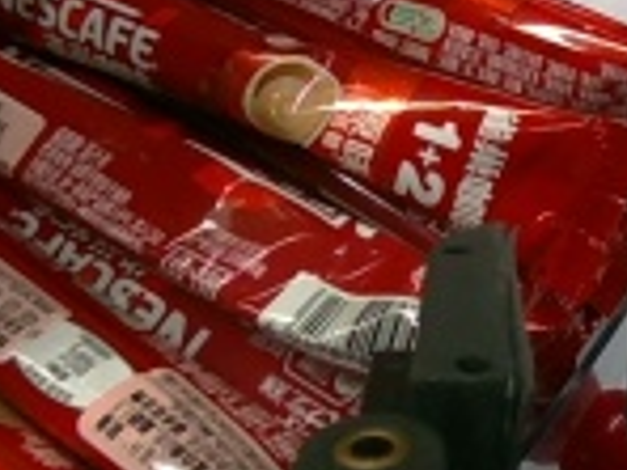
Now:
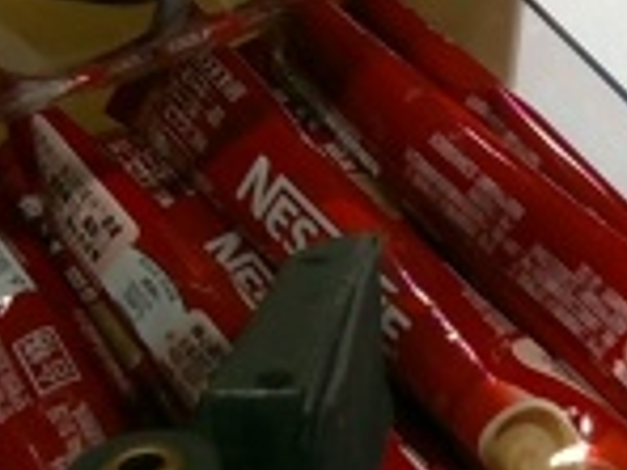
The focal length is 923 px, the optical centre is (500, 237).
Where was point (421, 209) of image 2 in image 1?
out of view
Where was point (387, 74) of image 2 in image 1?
out of view
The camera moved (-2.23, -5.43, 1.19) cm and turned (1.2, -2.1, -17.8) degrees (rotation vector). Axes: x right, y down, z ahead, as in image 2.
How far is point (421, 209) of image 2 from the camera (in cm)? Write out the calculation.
Same point in image 1: out of view, so can't triangulate
Depth ≈ 15.3 cm
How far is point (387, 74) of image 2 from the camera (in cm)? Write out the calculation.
Same point in image 1: out of view, so can't triangulate
Depth ≈ 15.6 cm
